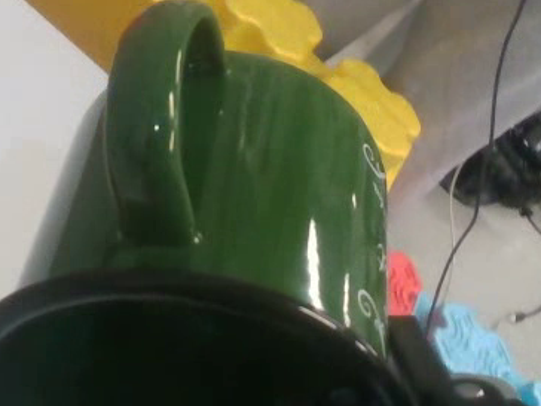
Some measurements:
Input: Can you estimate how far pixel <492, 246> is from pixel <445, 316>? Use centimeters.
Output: Looks like 88.0 cm.
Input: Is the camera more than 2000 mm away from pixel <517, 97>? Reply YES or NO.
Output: NO
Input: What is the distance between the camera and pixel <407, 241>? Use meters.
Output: Looks like 1.679 m.
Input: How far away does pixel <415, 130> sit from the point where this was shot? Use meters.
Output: I'd estimate 0.944 m.
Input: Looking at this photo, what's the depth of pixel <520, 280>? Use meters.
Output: Depth: 1.886 m.
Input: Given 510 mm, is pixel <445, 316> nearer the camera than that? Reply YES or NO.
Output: NO
